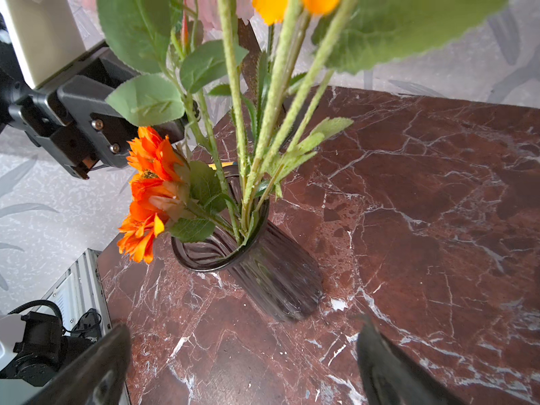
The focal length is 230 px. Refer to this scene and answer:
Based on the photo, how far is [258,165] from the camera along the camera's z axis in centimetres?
12.9

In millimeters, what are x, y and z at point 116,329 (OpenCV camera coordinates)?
(-60, 46, 82)

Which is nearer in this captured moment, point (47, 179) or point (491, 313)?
point (491, 313)

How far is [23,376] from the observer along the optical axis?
0.307 meters

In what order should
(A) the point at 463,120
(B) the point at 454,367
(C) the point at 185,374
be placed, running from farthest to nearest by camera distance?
(A) the point at 463,120
(C) the point at 185,374
(B) the point at 454,367

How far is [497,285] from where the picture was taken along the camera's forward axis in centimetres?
27.9

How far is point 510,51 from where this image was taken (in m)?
0.355

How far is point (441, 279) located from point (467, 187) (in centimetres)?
12.8

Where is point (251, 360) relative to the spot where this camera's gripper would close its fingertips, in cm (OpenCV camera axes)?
(-1.7, 15.9, 22.8)

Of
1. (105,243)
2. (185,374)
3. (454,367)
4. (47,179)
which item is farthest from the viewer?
(105,243)

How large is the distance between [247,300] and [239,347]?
0.063m

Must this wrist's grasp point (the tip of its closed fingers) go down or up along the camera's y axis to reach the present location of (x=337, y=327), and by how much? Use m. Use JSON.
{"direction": "down", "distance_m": 0.100}

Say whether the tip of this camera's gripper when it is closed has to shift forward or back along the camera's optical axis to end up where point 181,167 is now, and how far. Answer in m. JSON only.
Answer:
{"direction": "forward", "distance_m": 0.056}

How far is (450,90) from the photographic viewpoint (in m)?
0.428

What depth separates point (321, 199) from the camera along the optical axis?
414mm

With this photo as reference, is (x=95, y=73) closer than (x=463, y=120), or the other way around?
(x=95, y=73)

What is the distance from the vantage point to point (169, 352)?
14.57 inches

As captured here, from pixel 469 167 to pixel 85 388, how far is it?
0.450 meters

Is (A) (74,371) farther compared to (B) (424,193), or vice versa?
(B) (424,193)

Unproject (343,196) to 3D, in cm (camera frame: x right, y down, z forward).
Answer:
(12.1, -0.9, 40.2)

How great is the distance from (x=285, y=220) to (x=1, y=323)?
1.580ft

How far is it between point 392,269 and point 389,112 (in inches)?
11.05

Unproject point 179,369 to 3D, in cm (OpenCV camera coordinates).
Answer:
(-14.7, 25.1, 35.0)

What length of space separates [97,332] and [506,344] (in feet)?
2.088

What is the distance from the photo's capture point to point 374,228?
1.167ft

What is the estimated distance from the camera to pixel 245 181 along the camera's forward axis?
148 mm

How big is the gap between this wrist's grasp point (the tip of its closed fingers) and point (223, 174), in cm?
11.4
